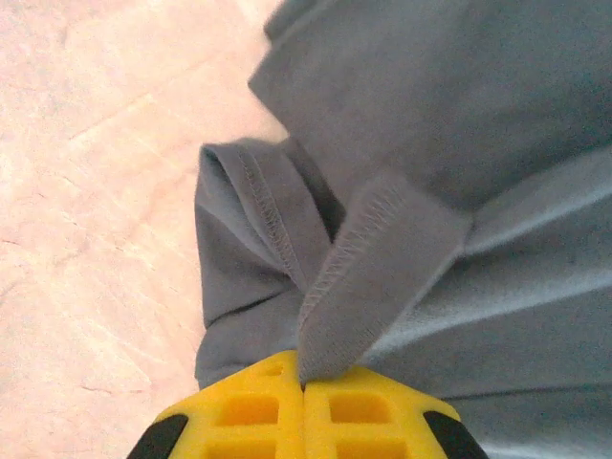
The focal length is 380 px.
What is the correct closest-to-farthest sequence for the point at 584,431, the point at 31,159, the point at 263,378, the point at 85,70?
the point at 263,378, the point at 584,431, the point at 85,70, the point at 31,159

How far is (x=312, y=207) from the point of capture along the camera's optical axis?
0.149 metres

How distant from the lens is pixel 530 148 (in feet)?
0.440

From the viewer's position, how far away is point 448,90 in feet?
0.450

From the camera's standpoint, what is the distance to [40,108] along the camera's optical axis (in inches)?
8.07

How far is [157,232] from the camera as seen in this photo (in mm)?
197

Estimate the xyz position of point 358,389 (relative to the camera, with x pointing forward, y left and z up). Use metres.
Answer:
(0.071, -0.011, -0.030)

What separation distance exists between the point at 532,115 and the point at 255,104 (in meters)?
0.110

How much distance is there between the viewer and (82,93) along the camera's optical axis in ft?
0.640

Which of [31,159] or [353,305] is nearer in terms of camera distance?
[353,305]

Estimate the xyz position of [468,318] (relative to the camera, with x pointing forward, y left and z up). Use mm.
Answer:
(138, -62, -33)

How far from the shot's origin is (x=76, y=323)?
228 millimetres

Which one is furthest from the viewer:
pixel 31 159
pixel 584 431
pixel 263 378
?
pixel 31 159

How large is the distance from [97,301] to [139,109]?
0.375 feet

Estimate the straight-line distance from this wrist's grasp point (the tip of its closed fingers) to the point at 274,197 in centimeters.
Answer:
7.2

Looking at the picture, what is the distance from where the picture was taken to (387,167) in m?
0.148

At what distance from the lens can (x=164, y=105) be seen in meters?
0.182

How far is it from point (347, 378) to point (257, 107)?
0.424 feet

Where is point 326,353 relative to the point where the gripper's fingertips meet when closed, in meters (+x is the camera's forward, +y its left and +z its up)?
(-0.015, -0.005, 0.010)

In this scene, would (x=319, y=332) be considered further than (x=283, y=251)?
No

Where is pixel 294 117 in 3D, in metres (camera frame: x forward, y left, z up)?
(0.160, 0.003, 0.049)

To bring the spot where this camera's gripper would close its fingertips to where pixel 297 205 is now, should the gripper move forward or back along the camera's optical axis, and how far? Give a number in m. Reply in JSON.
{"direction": "forward", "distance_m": 0.055}

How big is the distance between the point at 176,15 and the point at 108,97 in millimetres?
55

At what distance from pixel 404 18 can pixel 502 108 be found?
1.96 inches

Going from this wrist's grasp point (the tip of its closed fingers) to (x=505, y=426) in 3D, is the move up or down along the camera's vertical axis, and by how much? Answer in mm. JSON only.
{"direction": "down", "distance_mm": 40}

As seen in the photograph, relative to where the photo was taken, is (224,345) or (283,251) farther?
(224,345)

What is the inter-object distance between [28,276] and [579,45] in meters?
0.300
